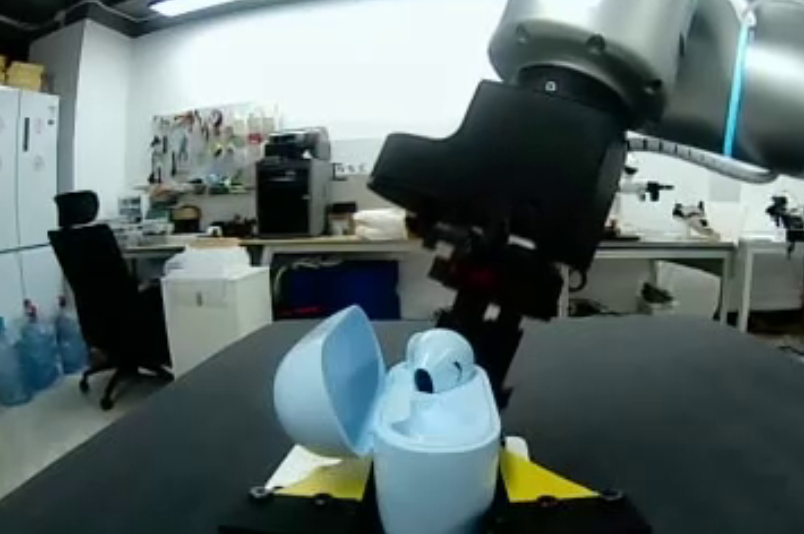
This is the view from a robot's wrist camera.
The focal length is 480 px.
If this photo were flipped top to bottom, would the earbud at pixel (438, 356) appear to the right or left of the lid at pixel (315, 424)?
A: left
B: right
B
Suppose I rotate this shot 90° clockwise to make it portrait. Will the lid sit higher or lower in the frame than the earbud at pixel (438, 356)?
A: lower
B: higher
B
